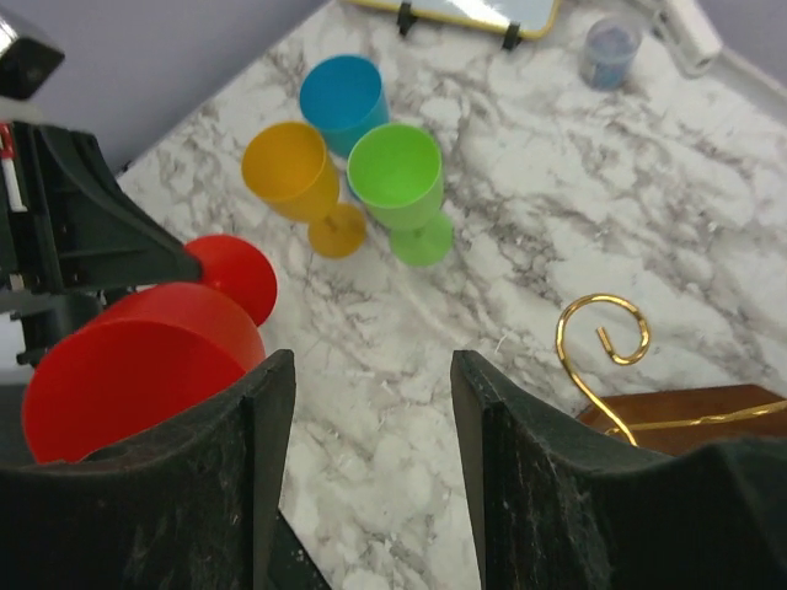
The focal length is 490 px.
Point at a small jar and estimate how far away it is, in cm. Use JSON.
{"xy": [612, 39], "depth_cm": 54.4}
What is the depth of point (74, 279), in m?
0.297
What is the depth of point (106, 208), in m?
0.292
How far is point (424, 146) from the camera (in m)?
0.435
